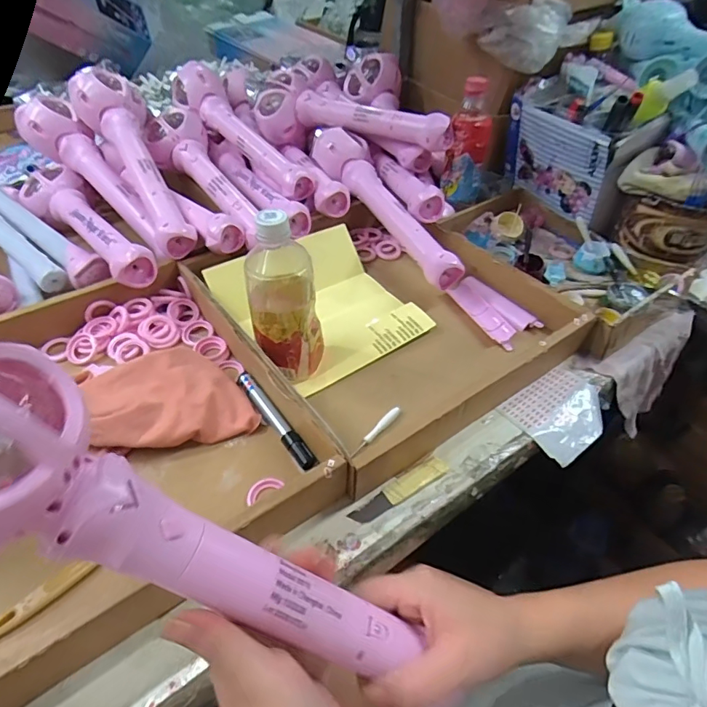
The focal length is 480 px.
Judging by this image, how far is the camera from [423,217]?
0.66m

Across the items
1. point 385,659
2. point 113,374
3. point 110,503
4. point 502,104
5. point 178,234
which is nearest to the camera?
point 110,503

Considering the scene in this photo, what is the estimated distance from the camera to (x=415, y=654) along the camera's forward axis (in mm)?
285

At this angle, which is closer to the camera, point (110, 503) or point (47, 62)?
point (110, 503)

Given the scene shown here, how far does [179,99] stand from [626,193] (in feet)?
2.26

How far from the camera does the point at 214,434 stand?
18.30 inches

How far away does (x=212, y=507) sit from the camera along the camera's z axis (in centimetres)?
43.4

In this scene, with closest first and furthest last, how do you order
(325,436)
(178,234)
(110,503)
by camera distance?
(110,503)
(325,436)
(178,234)

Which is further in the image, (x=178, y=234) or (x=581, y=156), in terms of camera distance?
(x=581, y=156)

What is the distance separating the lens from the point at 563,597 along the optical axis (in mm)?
330

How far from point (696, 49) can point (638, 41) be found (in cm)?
8.4

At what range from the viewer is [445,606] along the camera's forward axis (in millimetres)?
296

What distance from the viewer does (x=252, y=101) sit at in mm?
795

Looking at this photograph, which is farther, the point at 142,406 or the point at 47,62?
the point at 47,62

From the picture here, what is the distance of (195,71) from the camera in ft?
2.50

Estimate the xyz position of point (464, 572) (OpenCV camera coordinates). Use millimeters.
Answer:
(238, 469, 1025)

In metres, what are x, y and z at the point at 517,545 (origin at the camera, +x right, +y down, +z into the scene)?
(0.343, 0.403, 1.000)

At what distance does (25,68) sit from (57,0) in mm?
173

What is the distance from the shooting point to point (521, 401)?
1.715 feet

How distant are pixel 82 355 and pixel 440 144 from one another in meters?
0.54

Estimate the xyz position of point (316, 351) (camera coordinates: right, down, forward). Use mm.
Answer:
(-40, -2, 521)

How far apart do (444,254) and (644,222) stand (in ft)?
0.97

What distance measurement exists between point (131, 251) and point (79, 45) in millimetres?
813
